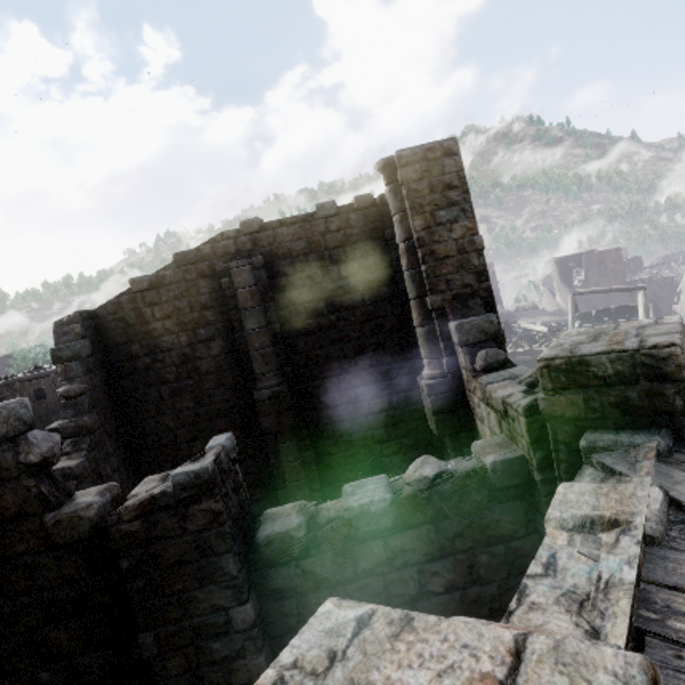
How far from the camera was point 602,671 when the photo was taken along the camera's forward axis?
1.59 meters

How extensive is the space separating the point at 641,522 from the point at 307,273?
12813mm

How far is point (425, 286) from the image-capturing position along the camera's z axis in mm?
10692

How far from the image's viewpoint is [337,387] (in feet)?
52.0

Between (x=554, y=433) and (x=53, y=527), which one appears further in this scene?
(x=53, y=527)

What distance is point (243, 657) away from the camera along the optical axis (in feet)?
20.7

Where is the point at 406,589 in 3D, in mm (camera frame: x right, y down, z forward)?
(826, 3134, 6597)

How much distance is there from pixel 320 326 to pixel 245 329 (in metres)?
2.24

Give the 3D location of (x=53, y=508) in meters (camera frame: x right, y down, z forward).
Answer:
(-3.51, 2.01, 6.44)

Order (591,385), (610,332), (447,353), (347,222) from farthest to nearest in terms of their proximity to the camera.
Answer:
1. (347,222)
2. (447,353)
3. (610,332)
4. (591,385)

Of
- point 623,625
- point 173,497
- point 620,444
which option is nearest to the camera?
point 623,625

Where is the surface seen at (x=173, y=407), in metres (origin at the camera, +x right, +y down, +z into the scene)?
(-5.12, 1.96, 15.86)

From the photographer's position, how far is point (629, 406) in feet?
15.9

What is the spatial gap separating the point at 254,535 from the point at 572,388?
4.47m

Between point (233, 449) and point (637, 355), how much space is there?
5083 millimetres

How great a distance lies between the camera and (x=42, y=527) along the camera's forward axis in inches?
255

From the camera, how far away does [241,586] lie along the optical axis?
20.4 feet

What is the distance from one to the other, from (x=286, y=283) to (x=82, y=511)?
32.6 feet

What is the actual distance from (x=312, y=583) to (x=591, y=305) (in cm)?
5783

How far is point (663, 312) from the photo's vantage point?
5703 cm

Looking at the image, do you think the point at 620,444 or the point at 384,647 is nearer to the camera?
the point at 384,647

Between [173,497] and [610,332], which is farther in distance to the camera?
[173,497]

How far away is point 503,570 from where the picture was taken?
258 inches
